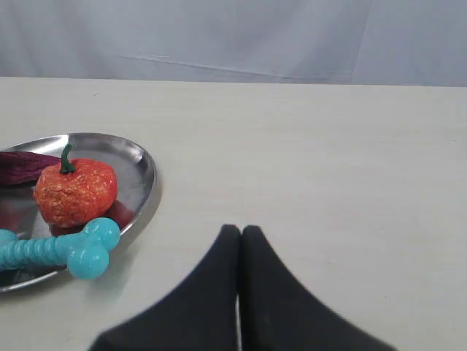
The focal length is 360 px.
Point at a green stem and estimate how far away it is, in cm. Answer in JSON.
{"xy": [67, 167], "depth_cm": 37.0}
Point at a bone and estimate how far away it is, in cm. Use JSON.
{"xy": [83, 250], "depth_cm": 29.4}
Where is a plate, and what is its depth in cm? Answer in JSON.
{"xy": [133, 164], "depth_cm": 45.8}
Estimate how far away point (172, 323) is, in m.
0.061
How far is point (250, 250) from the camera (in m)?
0.097
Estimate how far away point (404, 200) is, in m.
0.391
